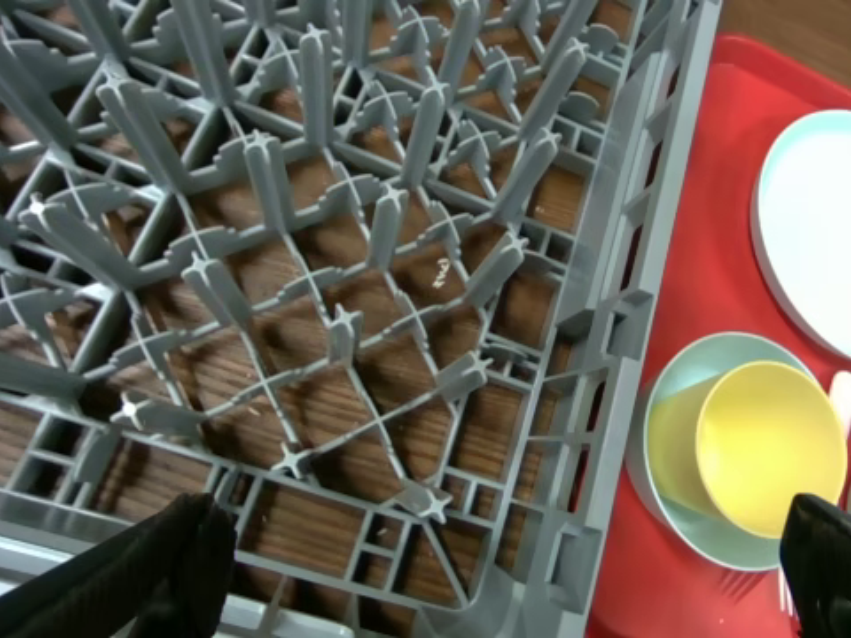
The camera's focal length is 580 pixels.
Query: In the photo, does the blue bowl seen at 665,376 need to be moved right or left to come in line with the stationary gripper?
Result: left
Query: Must the yellow cup seen at 770,449 go left or right to be in the horizontal centre of the picture?
Result: left
